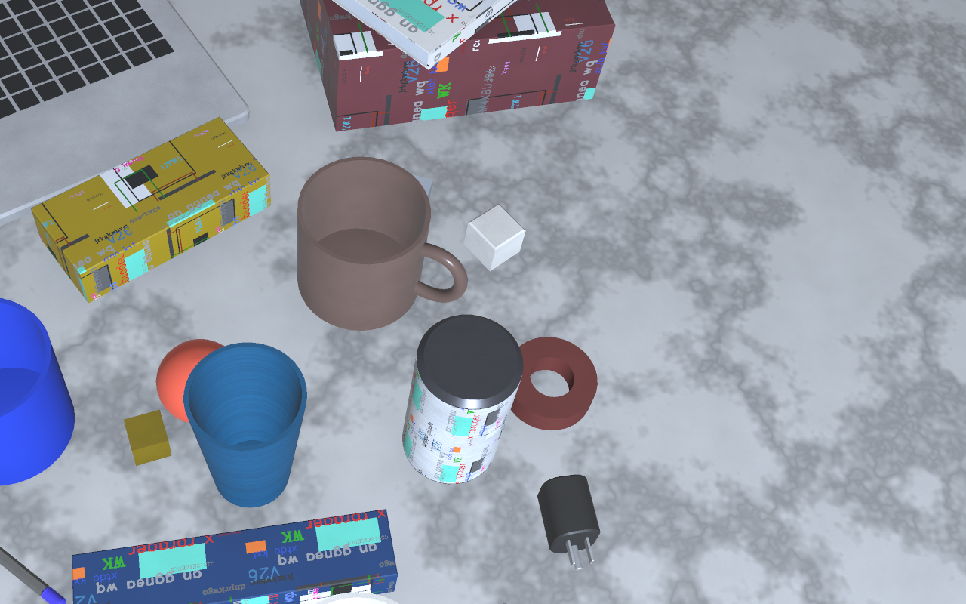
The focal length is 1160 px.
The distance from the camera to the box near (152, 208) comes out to 83.4 cm.
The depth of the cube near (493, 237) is 87.1 cm.
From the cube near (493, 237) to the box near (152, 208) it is 24.8 cm.
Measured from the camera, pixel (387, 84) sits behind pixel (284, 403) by 17.5 cm.
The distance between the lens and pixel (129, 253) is 81.8 cm.
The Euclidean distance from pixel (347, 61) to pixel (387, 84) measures 4.5 cm.
